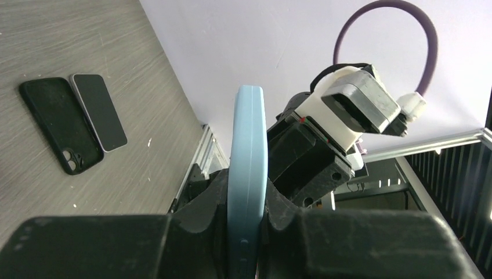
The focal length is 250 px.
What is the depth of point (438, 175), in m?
3.85
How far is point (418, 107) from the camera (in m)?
0.18
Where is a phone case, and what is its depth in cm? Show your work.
Pixel: (46, 93)
Edges: (38, 79), (89, 167)
Size in the image = √((89 - 38)² + (167 - 79)²) = 102 px
Actual size ≈ 15.4 cm
Distance from the camera = focal length · actual size / size in the image = 250 · 15.4 / 102 = 37.7 cm
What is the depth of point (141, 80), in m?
0.62
